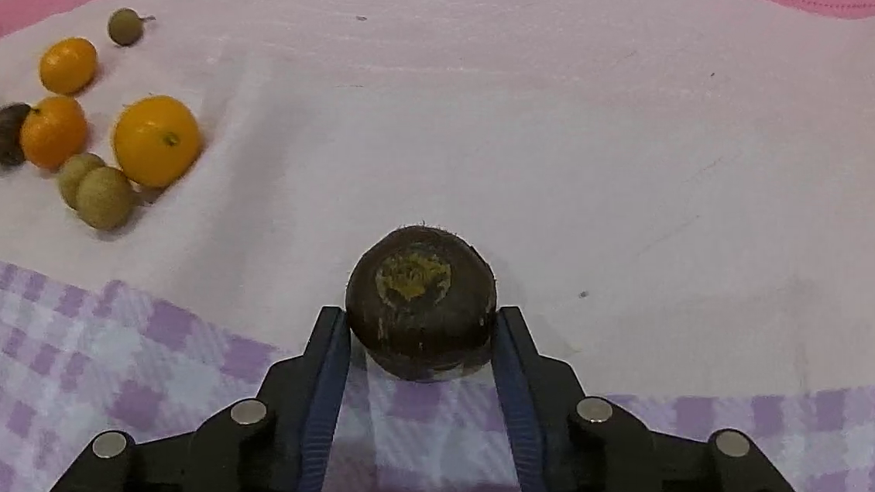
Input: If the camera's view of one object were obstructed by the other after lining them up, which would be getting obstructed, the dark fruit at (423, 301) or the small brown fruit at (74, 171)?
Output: the small brown fruit
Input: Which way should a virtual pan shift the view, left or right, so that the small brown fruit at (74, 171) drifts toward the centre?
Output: left
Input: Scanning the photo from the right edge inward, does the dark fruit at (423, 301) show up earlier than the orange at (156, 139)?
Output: yes
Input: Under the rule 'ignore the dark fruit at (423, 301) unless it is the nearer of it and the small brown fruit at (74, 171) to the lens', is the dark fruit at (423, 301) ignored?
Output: no
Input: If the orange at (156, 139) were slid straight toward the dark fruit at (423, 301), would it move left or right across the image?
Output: right
